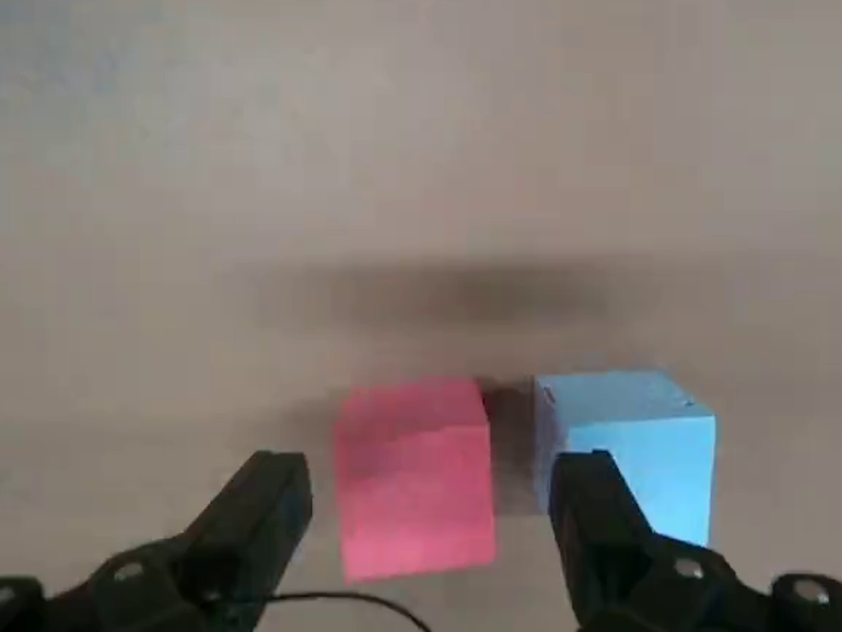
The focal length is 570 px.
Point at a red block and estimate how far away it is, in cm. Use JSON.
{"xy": [413, 441], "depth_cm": 21.5}
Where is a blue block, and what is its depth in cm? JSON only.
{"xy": [636, 416], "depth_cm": 22.8}
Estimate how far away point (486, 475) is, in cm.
22.0
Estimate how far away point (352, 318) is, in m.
0.261
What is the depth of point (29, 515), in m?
0.261
